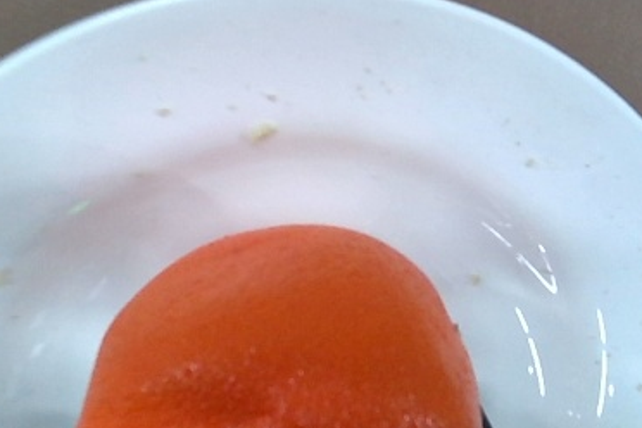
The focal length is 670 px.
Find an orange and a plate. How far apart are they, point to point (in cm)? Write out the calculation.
Orange: pixel (283, 397), depth ≈ 10.1 cm
Plate: pixel (352, 94), depth ≈ 14.9 cm
Difference across the image ≈ 5.2 cm
Depth difference = 14.9 - 10.1 = 4.8 cm
Total distance = √(difference across the image² + depth difference²) = √(5.2² + 4.8²) = 7.1 cm
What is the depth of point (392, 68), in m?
0.144
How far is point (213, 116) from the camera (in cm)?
14.8
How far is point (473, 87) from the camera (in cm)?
14.7
